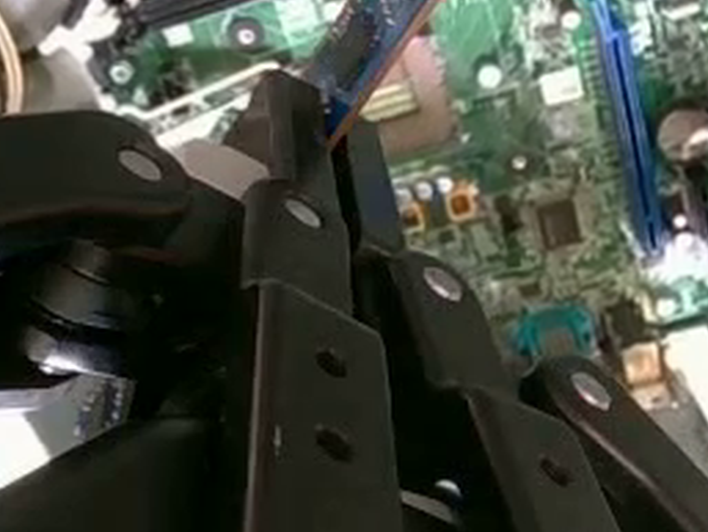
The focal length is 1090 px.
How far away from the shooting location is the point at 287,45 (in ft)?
1.16

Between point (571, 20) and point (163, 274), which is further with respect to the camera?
point (571, 20)

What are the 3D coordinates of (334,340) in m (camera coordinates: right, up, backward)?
(-0.002, -0.006, -0.097)

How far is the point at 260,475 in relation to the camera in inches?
3.08

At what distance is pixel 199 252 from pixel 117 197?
12mm

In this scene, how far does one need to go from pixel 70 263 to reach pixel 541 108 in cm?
29.0

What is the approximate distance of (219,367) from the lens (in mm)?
100

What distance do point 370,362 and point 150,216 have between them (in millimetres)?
26

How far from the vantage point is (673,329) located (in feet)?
1.42

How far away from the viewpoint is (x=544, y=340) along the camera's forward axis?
1.362ft

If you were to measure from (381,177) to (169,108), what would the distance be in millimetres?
216

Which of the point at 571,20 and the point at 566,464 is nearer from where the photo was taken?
the point at 566,464

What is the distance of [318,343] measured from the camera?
96 mm

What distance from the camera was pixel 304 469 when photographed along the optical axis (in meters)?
0.08

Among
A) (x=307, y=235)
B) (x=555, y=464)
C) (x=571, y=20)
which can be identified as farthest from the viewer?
(x=571, y=20)

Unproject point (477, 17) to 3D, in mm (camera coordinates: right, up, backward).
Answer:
(40, 81, -353)

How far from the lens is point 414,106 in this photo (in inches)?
14.50

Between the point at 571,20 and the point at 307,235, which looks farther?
the point at 571,20

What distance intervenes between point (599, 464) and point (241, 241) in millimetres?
42

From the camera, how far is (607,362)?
42.0 centimetres

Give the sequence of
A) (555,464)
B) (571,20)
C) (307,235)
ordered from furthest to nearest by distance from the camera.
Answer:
(571,20) > (307,235) > (555,464)

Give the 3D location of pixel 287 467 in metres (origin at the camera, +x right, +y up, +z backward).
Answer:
(-0.005, -0.014, -0.080)

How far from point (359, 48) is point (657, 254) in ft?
0.94
